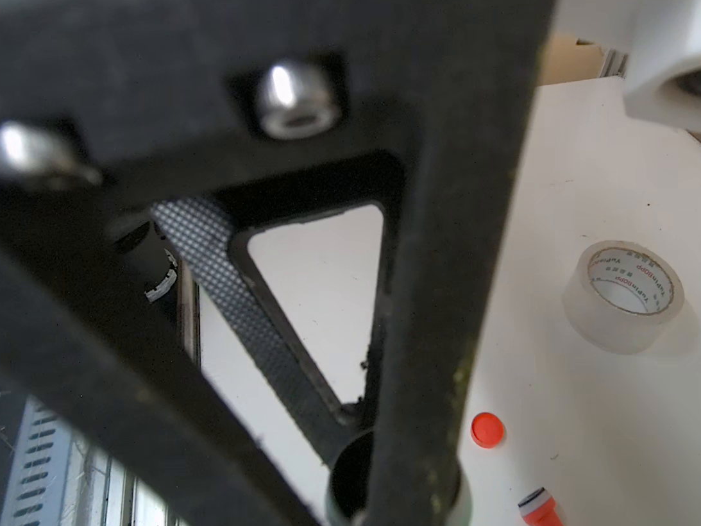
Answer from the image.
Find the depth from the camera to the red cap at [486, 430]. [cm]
~33.6 centimetres

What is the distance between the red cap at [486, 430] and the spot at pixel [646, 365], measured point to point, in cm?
~16.9 centimetres

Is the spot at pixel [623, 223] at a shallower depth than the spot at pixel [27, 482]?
No

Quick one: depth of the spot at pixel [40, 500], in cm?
~33.3 centimetres

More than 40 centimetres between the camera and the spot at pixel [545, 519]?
No

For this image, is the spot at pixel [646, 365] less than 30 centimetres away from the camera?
No

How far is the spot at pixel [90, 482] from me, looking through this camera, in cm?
~33.8 centimetres

